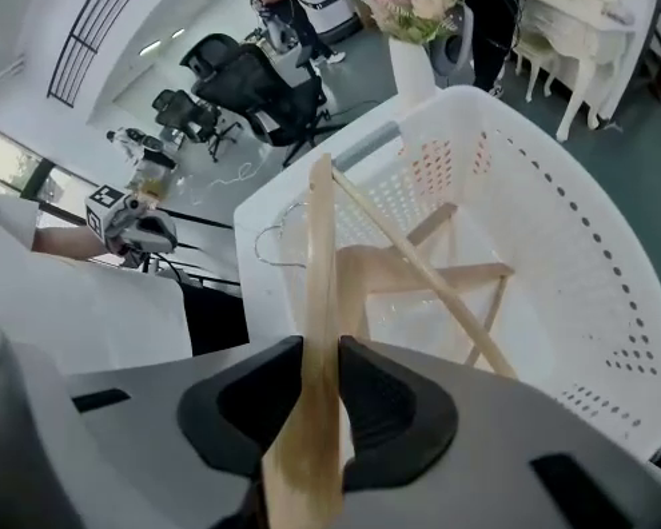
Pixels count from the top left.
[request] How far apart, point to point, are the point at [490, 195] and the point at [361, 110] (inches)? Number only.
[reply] 69.9
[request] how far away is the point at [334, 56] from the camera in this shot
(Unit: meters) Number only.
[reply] 1.869
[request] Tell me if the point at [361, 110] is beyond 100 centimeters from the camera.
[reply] Yes.
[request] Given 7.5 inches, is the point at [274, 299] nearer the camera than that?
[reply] No.
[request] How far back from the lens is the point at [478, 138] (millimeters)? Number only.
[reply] 167
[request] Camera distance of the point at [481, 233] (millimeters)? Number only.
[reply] 280
